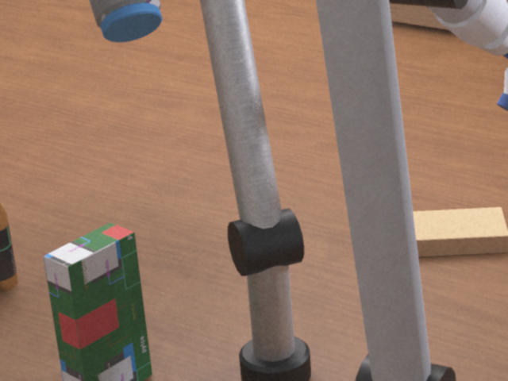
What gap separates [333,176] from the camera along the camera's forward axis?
76.36 inches

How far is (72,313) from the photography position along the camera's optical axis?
56.11 inches

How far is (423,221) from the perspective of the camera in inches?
68.95

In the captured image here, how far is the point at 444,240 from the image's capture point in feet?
5.609

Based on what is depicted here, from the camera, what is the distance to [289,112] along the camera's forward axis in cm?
215.1

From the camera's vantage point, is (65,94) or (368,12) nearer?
(368,12)

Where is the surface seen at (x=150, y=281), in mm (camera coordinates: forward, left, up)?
(1717, 125, -109)

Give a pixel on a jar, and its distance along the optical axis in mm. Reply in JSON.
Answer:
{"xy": [126, 18], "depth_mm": 1736}

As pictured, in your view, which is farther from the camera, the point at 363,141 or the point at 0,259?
the point at 0,259

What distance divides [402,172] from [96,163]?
101.6cm

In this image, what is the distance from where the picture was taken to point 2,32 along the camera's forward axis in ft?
8.469

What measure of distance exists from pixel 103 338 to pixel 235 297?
24.6 cm

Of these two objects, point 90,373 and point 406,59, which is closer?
point 90,373

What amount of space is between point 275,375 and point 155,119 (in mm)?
780

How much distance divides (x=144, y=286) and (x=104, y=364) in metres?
0.245

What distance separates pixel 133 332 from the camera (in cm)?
149.3

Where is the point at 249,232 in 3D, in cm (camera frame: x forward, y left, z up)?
(140.8, 0.4, -4.2)

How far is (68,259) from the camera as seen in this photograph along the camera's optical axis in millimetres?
1413
